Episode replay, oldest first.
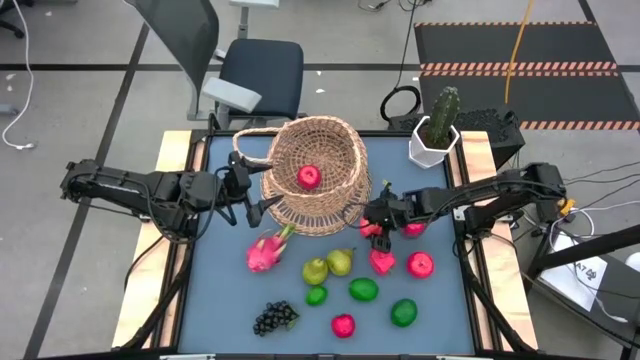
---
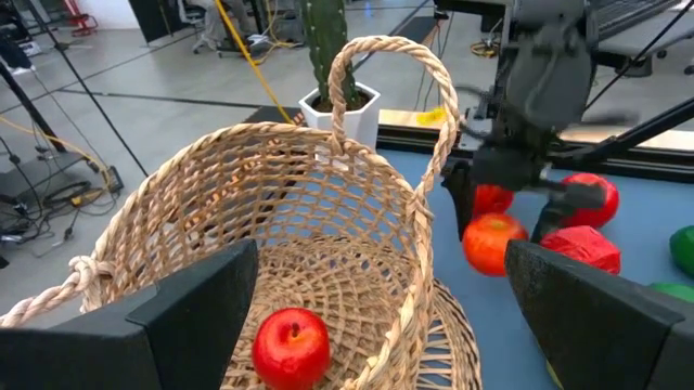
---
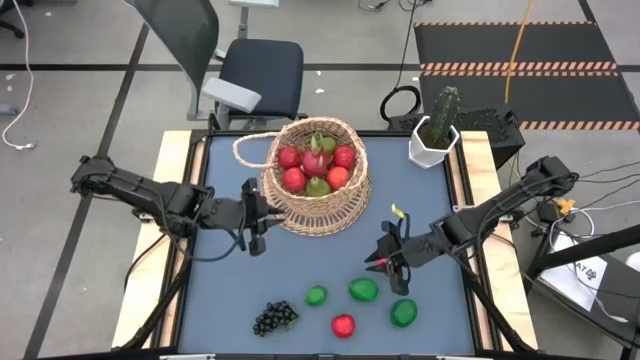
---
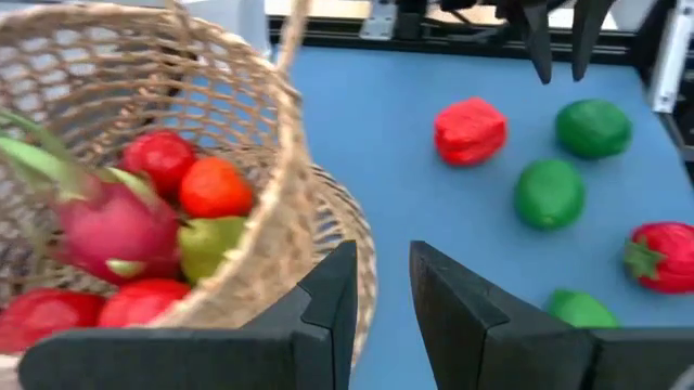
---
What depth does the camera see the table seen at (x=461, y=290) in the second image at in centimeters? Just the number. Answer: 45
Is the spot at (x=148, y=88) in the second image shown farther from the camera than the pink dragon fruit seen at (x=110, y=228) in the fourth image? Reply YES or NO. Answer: YES
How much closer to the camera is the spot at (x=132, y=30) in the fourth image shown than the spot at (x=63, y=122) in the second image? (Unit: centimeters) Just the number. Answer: 296
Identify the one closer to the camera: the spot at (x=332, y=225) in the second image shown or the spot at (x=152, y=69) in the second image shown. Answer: spot at (x=332, y=225) in the second image shown
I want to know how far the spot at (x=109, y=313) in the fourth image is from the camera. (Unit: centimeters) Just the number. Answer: 27
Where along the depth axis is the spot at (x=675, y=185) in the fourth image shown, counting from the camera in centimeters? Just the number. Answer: 41
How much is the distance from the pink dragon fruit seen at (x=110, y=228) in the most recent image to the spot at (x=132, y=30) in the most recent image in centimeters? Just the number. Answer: 16
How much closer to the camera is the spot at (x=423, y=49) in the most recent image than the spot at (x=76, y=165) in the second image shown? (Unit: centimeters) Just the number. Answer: 185
